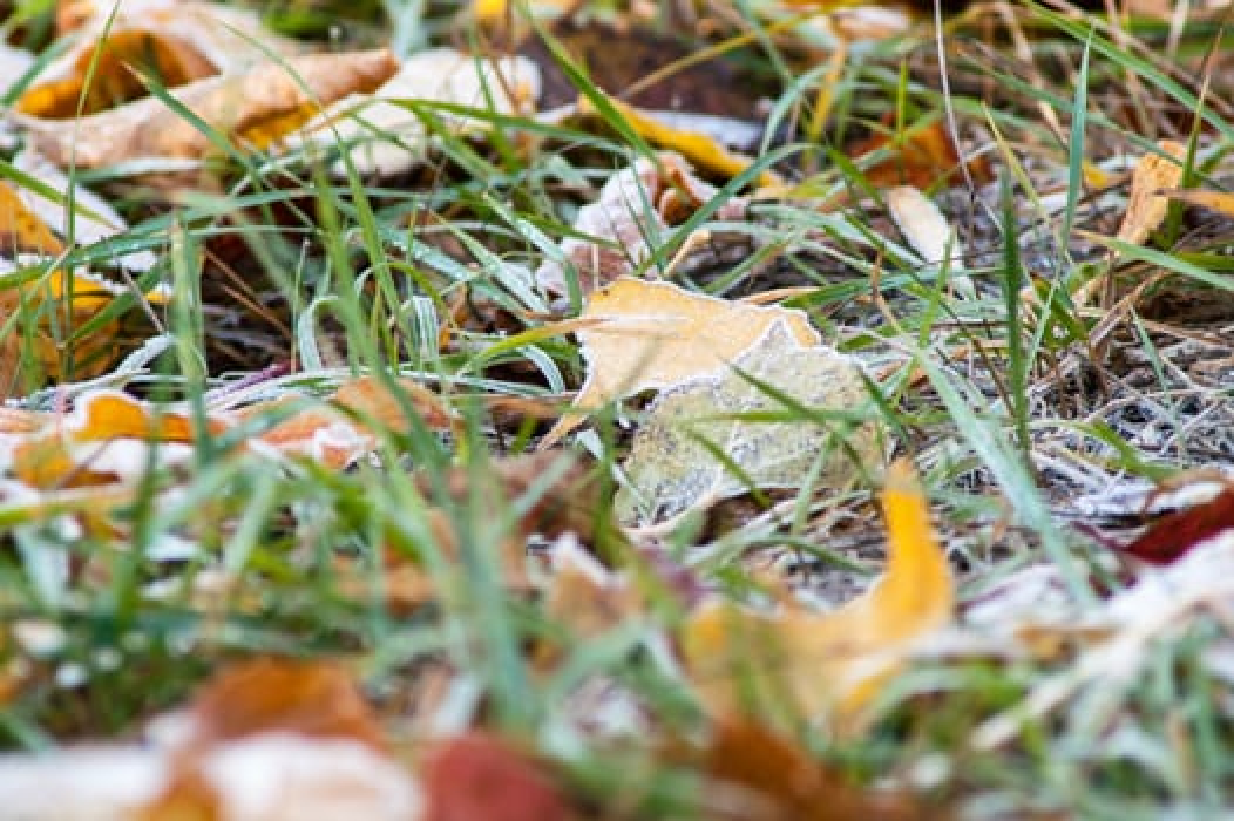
How far from the camera would you say the curled dry leaf at <219, 111> is in mm?

The curled dry leaf at <219, 111> appears at a camera distance of 668 mm.

Which sits closer to the camera, the surface at <972, 688> or the surface at <256, 322>, in this frame?

Out of the surface at <972, 688> and the surface at <256, 322>, closest to the camera is the surface at <972, 688>.

the camera and the surface at <191, 650> less than 200 mm apart? Yes or no?

No

Find the depth of the surface at <95, 418>. I need it in mm.

In camera coordinates, the surface at <95, 418> has a depth of 462 mm.

